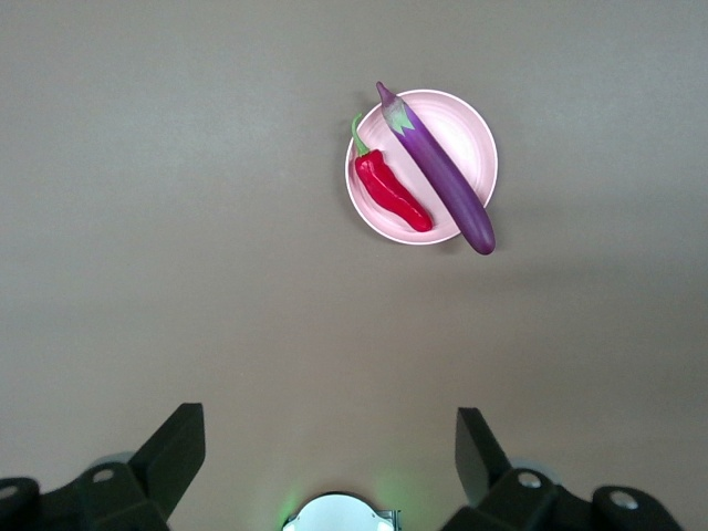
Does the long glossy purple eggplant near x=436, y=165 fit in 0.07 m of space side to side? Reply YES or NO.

YES

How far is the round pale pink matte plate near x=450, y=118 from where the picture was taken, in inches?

Looks like 22.0 in.

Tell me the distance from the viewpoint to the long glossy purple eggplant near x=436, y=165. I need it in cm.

52.0 cm, roughly.

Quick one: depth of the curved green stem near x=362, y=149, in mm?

It's about 545 mm away.

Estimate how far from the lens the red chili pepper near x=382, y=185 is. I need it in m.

Around 0.549 m.

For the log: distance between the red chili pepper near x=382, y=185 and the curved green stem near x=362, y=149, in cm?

Close to 5.1 cm.

